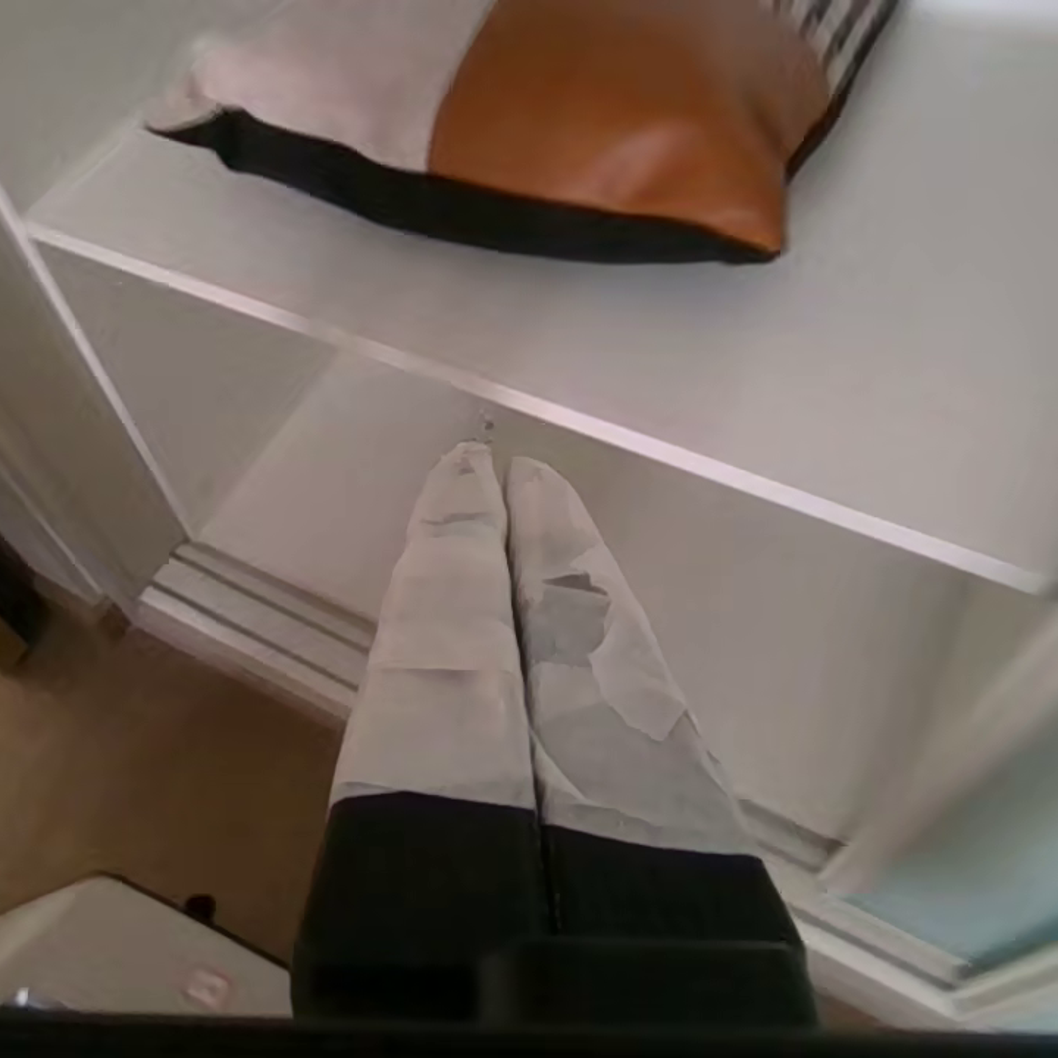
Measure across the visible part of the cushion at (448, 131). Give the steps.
Actual size ≈ 40.1 cm
Endpoints: (155, 131), (826, 131)
Size in the image = 826 - 155 = 671 px
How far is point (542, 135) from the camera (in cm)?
48.7
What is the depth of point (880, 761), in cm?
83.6
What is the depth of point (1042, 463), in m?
0.464
